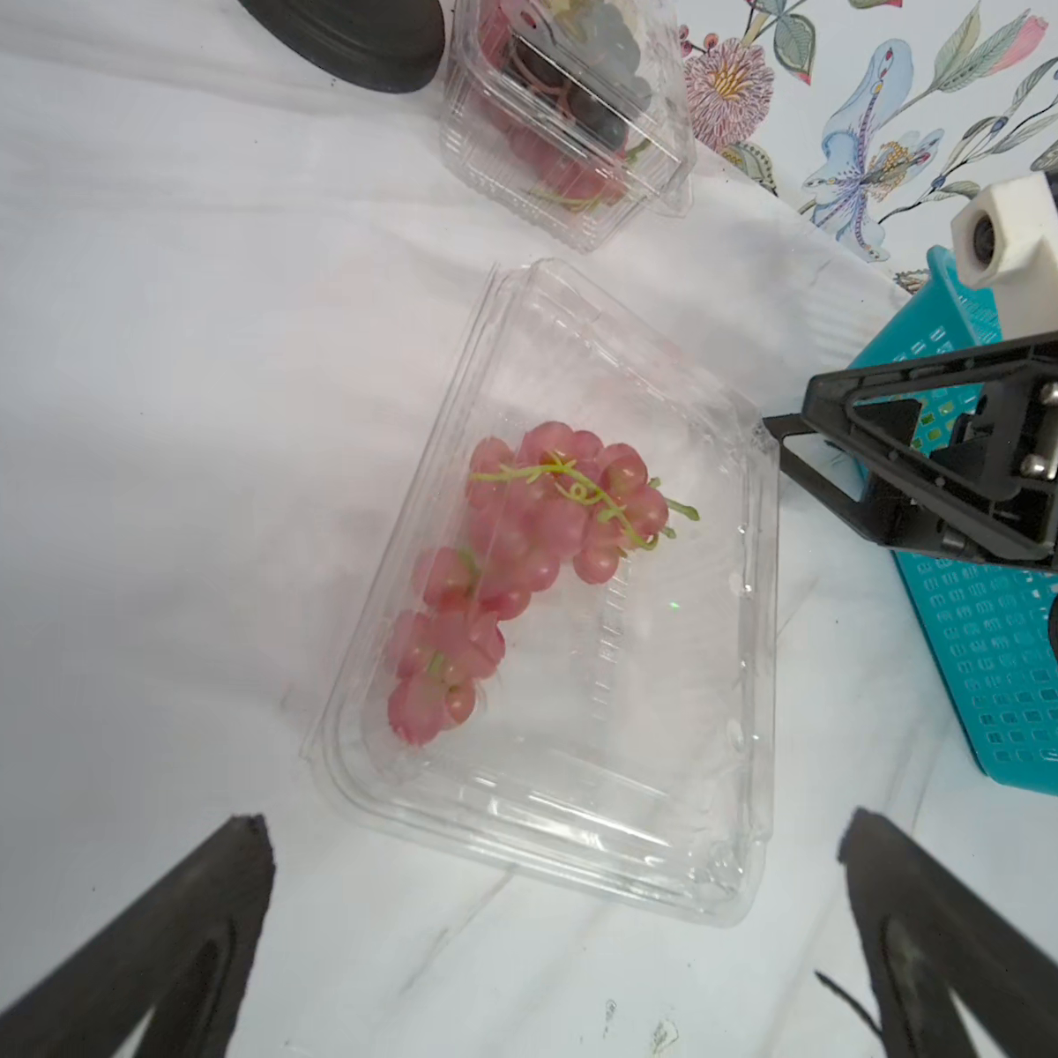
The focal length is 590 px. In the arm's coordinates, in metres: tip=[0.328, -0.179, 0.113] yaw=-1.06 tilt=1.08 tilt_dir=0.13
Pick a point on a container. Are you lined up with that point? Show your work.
Container: pixel (599, 780)
Spot straight below the gripper: (356, 851)
Gap right in the image ≈ 0.088 m
Gap up in the image ≈ 0.022 m
Image right, in the arm's axes = (cos(yaw), sin(yaw)) = (cos(-1.06), sin(-1.06)) = (0.489, -0.872)
Image up, in the arm's axes = (-sin(yaw), cos(yaw)) = (0.872, 0.489)
Move = gap right * image right + gap up * image up = 0.088 * (0.489, -0.872) + 0.022 * (0.872, 0.489) = (0.062, -0.066) m
Target = tip + move = (0.328, -0.179) + (0.062, -0.066) = (0.390, -0.245) m
Distance to move = sqrt(0.062^2 + (-0.066)^2) = 0.091 m
Lined up (within 0.02 m)? 0.091 >= 0.02, so no
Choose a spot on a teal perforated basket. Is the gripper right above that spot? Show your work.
Teal perforated basket: pixel (982, 607)
Spot straight below the gripper: (356, 851)
Gap right in the image ≈ 0.355 m
Gap up in the image ≈ 0.124 m
Image right, in the arm's axes = (cos(yaw), sin(yaw)) = (cos(-1.06), sin(-1.06)) = (0.489, -0.872)
Image up, in the arm's axes = (-sin(yaw), cos(yaw)) = (0.872, 0.489)
Move = gap right * image right + gap up * image up = 0.355 * (0.489, -0.872) + 0.124 * (0.872, 0.489) = (0.282, -0.249) m
Target = tip + move = (0.328, -0.179) + (0.282, -0.249) = (0.610, -0.428) m
Distance to move = sqrt(0.282^2 + (-0.249)^2) = 0.376 m
Lined up (within 0.02 m)? 0.376 >= 0.02, so no
